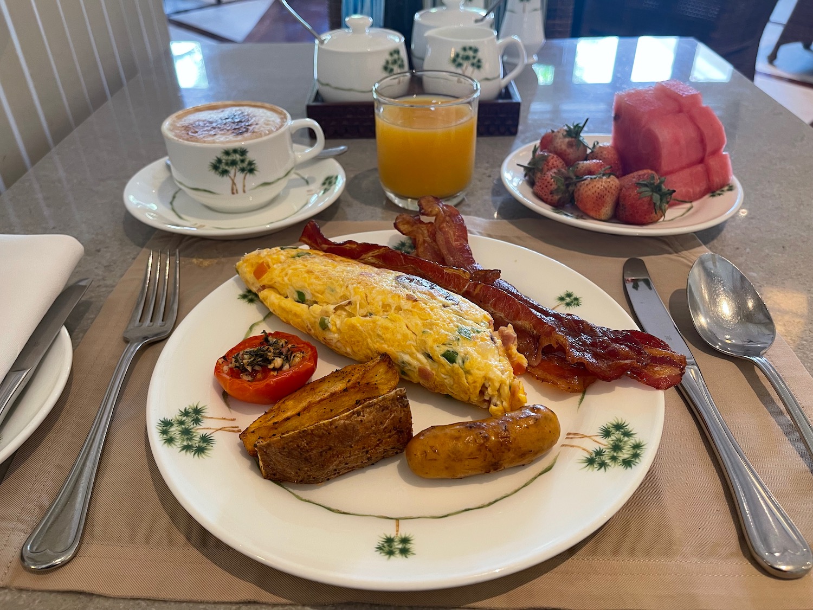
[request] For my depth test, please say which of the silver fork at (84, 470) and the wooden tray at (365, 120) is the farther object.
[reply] The wooden tray.
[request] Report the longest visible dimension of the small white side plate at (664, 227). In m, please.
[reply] 0.163 m.
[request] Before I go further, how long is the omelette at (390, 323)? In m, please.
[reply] 0.172 m.
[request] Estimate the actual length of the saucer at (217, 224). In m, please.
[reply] 0.159 m.
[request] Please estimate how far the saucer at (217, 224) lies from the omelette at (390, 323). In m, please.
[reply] 0.190 m.
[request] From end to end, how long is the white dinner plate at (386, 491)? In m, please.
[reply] 0.230 m.
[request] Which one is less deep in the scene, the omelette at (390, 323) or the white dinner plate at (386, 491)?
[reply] The white dinner plate.
